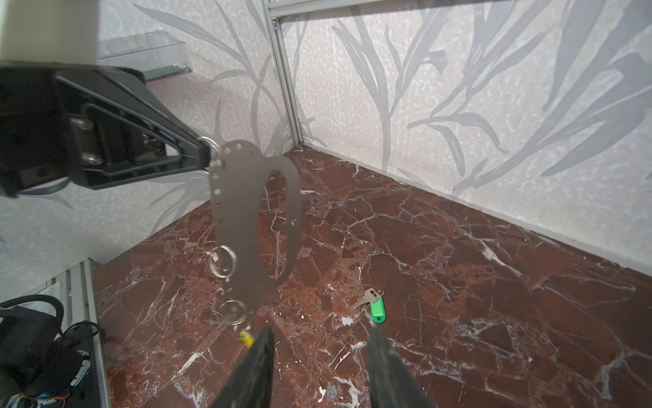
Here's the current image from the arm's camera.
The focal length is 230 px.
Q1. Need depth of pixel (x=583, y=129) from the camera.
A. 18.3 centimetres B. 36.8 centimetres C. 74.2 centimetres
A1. B

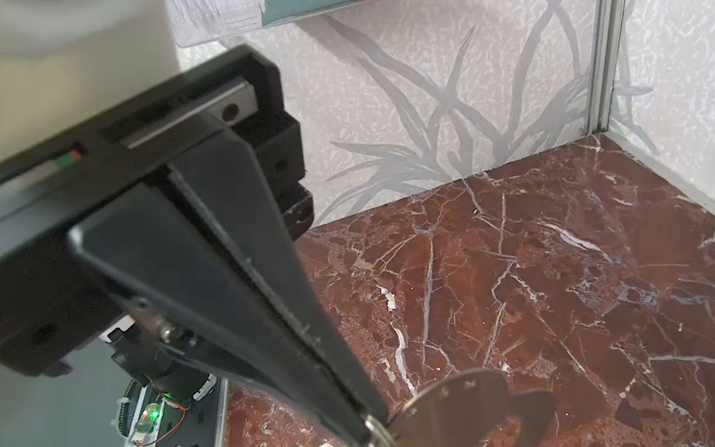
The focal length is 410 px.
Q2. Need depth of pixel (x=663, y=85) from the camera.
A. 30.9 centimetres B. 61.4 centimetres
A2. B

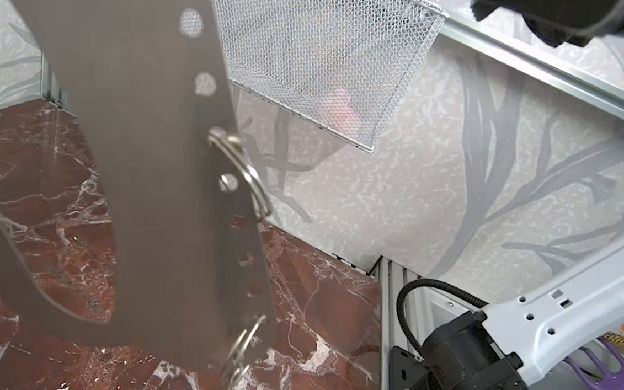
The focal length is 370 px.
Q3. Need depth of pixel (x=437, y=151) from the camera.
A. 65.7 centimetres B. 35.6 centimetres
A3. A

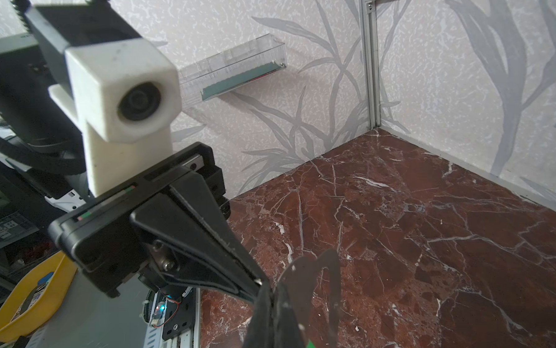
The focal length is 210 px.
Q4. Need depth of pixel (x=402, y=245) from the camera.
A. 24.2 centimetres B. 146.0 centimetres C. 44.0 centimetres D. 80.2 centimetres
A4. C

